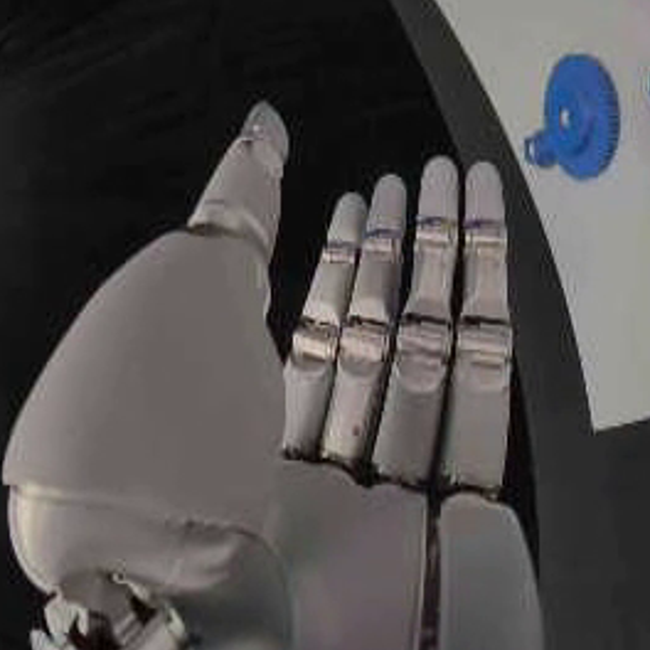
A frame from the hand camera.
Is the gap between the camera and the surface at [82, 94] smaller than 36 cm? no
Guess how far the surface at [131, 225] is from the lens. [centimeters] ~69.3 cm
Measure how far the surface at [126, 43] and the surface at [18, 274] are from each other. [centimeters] ~72.7 cm
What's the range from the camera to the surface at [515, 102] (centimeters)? ~22.7 cm
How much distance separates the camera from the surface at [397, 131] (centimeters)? ~66.7 cm
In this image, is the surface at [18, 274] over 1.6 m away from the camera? no
